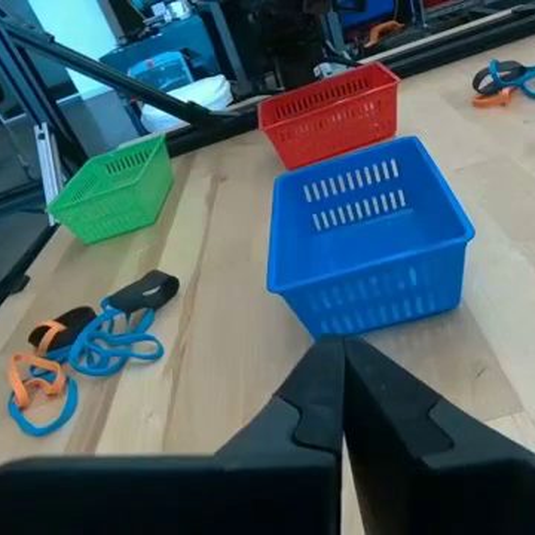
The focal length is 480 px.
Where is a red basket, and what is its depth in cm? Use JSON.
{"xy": [329, 118], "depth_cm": 49.5}
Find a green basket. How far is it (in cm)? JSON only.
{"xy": [107, 205], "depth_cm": 51.2}
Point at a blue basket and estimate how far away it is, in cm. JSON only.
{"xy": [372, 228], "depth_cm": 38.2}
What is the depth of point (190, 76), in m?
2.567
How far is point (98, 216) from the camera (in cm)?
52.0
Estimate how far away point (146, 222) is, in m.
0.532
